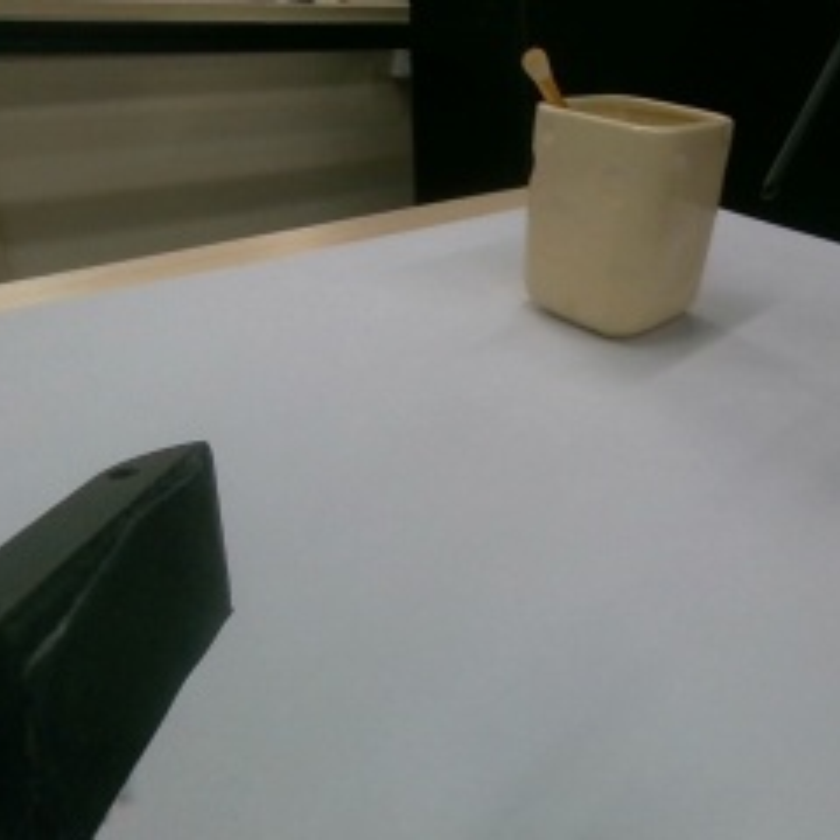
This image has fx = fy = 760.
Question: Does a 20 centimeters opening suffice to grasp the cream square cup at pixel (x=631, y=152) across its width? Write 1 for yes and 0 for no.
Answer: 1

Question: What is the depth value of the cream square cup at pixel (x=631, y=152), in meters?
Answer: about 0.352 meters

